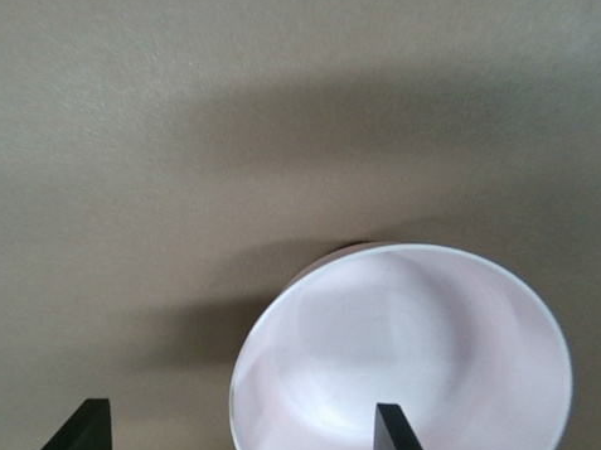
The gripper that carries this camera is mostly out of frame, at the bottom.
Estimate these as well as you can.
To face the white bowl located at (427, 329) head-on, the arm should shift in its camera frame up.
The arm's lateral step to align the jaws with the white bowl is 3 inches right.
